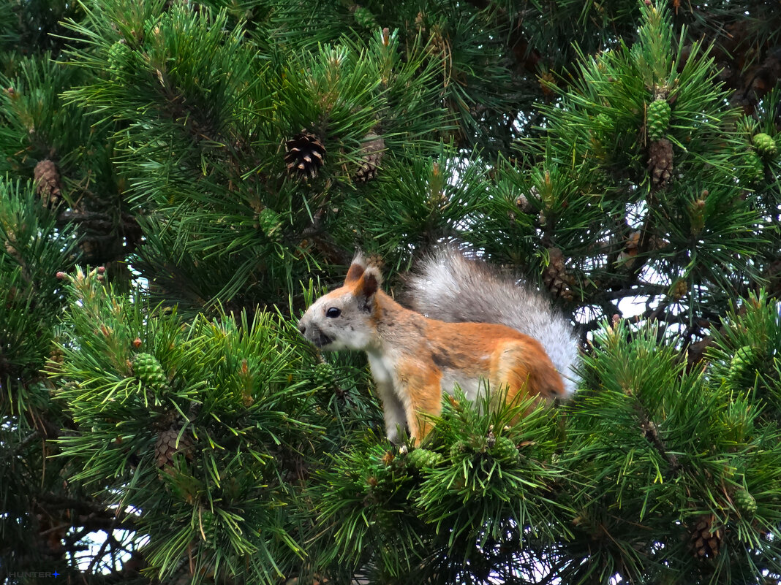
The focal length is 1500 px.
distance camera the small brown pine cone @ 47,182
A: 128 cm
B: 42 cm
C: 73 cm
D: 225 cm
A
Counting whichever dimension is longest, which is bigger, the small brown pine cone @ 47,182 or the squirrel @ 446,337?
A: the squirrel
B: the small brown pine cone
A
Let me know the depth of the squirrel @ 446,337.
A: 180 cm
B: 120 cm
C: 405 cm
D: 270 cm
B
